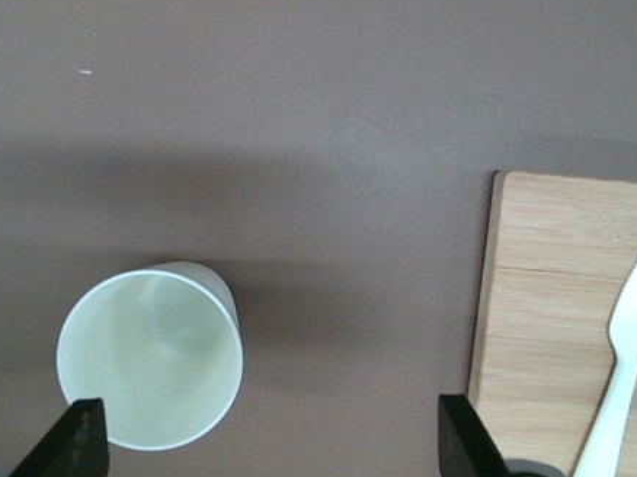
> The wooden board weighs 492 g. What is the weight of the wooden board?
The wooden board weighs 492 g.
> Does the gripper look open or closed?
Open
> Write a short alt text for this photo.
A white cup and a wooden board with a white plastic knife on it sit on a grey-brown surface, with dark gripper fingers at the bottom edge.
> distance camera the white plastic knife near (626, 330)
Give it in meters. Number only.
0.309
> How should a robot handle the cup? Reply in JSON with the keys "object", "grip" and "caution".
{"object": "cup", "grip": "gentle hold on the sides or rim", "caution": "avoid squeezing hard or tipping it over"}
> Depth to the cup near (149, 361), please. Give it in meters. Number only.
0.295
